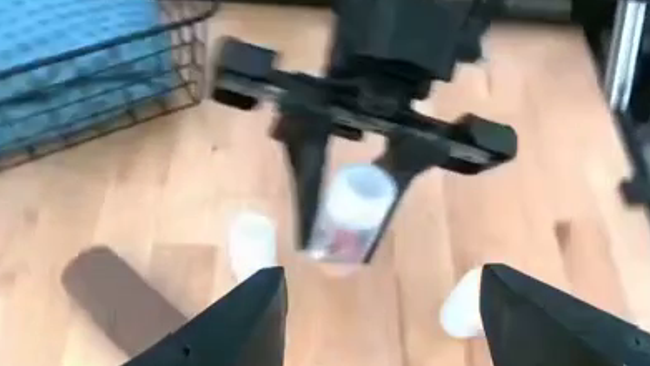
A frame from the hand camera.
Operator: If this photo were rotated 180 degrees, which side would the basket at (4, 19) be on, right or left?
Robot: right
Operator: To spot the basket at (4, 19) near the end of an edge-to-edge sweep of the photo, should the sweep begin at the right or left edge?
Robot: right
